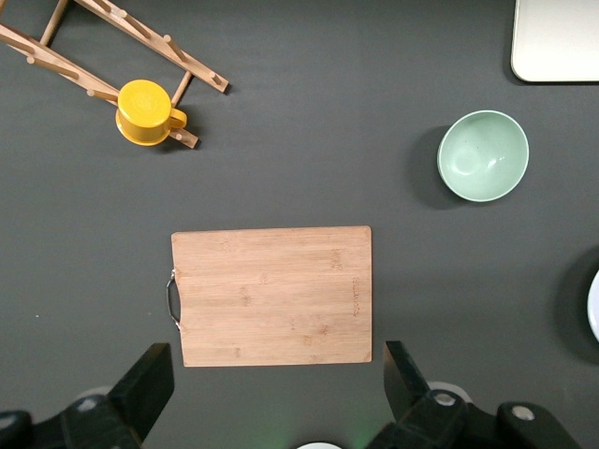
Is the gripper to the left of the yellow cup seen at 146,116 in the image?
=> No
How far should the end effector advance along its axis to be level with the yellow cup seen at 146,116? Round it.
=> Approximately 34 cm.
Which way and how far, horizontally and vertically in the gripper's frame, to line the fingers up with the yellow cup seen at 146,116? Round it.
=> Left: 20 cm, up: 18 cm.
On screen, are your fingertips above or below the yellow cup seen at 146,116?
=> Below.
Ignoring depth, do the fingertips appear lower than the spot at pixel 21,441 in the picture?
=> No.
